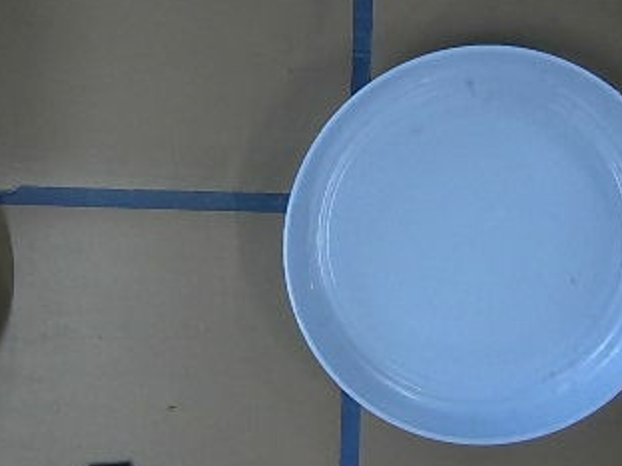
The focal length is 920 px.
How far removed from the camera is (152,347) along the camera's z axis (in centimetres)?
49.6

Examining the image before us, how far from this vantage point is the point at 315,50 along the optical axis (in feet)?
1.537

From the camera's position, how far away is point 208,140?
0.477 metres

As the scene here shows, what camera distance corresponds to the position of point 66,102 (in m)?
0.476

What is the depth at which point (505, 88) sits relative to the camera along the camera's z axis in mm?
460

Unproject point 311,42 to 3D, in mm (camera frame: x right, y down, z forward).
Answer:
(0, -98, 468)

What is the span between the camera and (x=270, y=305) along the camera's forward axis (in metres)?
0.491

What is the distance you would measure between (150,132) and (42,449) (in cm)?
17.7

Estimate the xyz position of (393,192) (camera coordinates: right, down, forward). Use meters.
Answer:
(0.043, -0.021, 0.473)

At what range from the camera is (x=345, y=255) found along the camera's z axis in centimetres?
47.8

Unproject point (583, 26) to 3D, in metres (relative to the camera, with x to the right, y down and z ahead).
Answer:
(0.140, -0.106, 0.462)

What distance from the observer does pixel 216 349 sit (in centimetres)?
49.5

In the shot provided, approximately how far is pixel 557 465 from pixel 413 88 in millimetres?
216

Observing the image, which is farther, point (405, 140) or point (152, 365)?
point (152, 365)

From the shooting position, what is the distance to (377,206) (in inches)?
18.69

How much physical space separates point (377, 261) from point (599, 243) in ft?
0.379

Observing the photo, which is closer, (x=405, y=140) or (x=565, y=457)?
(x=405, y=140)

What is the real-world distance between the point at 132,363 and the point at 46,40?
0.174m

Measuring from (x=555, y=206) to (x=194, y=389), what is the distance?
21.2 centimetres

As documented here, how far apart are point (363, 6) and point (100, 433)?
10.35 inches

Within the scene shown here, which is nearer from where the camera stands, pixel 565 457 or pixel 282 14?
pixel 282 14
